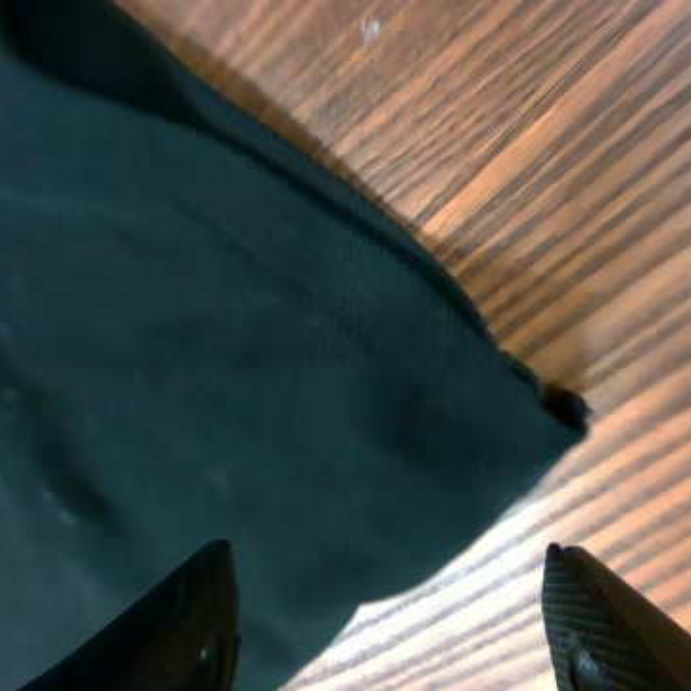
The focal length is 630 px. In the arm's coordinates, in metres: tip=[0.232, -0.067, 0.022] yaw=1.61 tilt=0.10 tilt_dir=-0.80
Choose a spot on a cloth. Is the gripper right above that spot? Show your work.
Cloth: at (144, 356)
Going straight down, the gripper lands at: (418, 440)
Offset right in the picture ≈ -0.053 m
Offset up in the picture ≈ 0.016 m
Picture right, in the arm's axes = (cos(yaw), sin(yaw)) = (cos(1.61), sin(1.61)) = (-0.039, 0.999)
Picture up, in the arm's axes = (-sin(yaw), cos(yaw)) = (-0.999, -0.039)
Move = offset right * picture right + offset up * picture up = -0.053 * (-0.039, 0.999) + 0.016 * (-0.999, -0.039) = (-0.014, -0.054) m
Target = tip + move = (0.232, -0.067) + (-0.014, -0.054) = (0.218, -0.121) m
Length of the move = sqrt((-0.014)^2 + (-0.054)^2) = 0.056 m
Lined up (within 0.02 m)? 0.056 >= 0.02, so no
